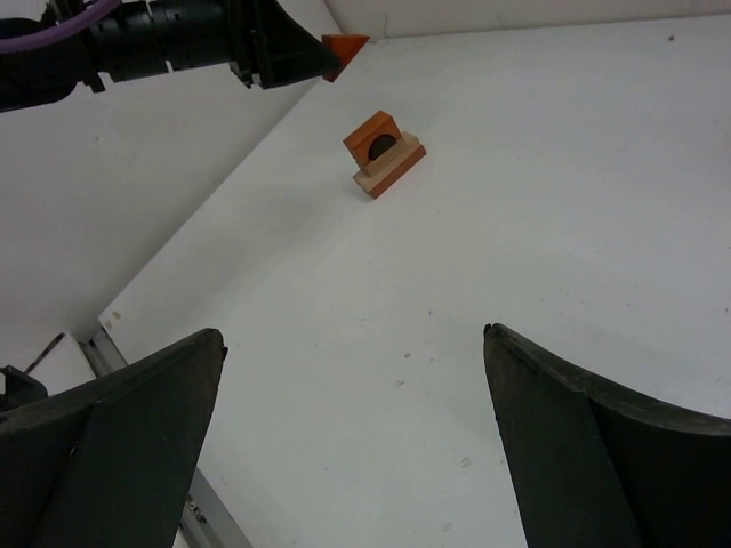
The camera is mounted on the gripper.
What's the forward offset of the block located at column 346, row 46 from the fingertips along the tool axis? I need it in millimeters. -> The fingertips would draw even with the block located at column 346, row 46 after a forward move of 374 mm.
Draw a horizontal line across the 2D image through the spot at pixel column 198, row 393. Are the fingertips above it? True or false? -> True.
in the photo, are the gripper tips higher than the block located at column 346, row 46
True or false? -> False.
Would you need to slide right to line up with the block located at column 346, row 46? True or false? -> false
